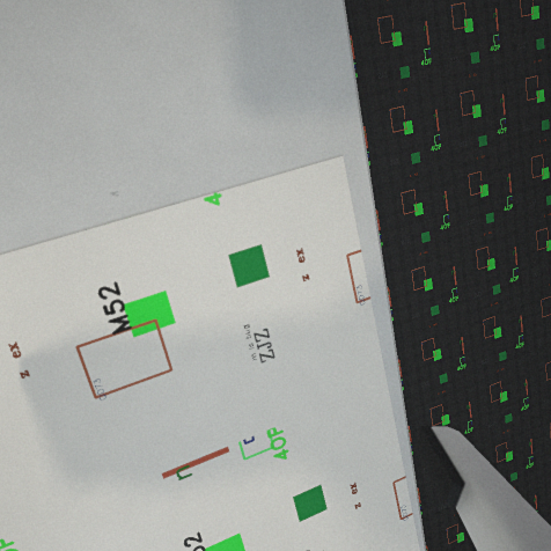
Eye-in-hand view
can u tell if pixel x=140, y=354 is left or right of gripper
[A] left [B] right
[A]
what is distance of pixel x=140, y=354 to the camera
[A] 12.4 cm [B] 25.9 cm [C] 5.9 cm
[A]
